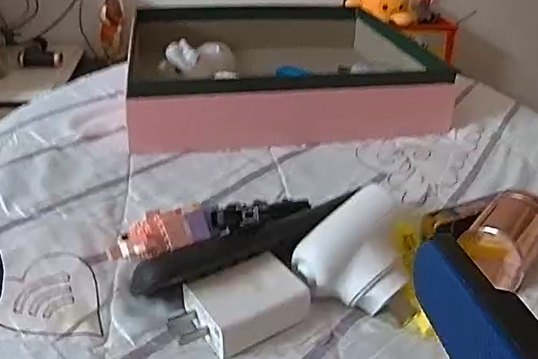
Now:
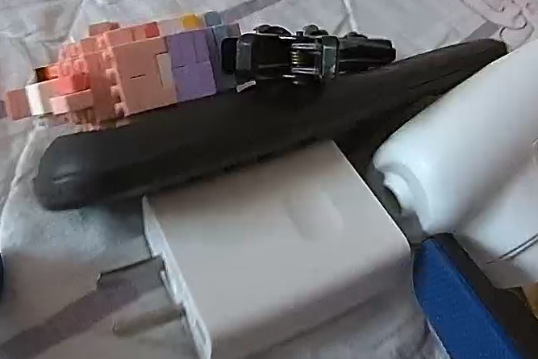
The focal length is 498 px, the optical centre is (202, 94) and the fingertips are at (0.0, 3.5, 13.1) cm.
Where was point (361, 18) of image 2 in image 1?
[292, 187]
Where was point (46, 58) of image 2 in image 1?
[115, 230]
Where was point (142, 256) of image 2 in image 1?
[185, 311]
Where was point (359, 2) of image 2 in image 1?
[291, 178]
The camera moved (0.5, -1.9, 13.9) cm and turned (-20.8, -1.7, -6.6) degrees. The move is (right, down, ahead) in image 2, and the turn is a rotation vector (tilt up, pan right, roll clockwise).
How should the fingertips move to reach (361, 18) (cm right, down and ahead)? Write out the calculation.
Match in image 1: (292, 187)
Lens distortion: too large to triangulate
Depth by eye ≈ 19.7 cm
Right of the camera ≈ 6.6 cm
Down from the camera ≈ -3.1 cm
Offset = (right, down, depth) − fingertips = (6.6, -3.1, 19.7) − (0.0, 3.5, 13.1) = (6.6, -6.6, 6.6) cm
Between the fingers? no
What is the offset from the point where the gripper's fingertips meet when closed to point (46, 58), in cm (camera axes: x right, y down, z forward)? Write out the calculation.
Match in image 1: (115, 230)
Lens distortion: small
With the camera's turn undone = (115, 230) rotated by (20.8, 1.7, 6.6) degrees = (128, 36)
Shift in x = 128 − 46 = 82 px
Pixels from centre = 128 − 202 = -74 px
Depth = (focal length × move right − pixels from centre × move ahead) ÷ shift = (498 × 0.5 − (-74) × 13.9) ÷ 82 = (249 − (-1028.6)) ÷ 82 = 1277.6 ÷ 82 = 15.6 cm
Right of the camera ≈ -5.1 cm
Down from the camera ≈ -1.2 cm
Offset = (right, down, depth) − fingertips = (-5.1, -1.2, 15.6) − (0.0, 3.5, 13.1) = (-5.1, -4.7, 2.5) cm
Between the fingers? no
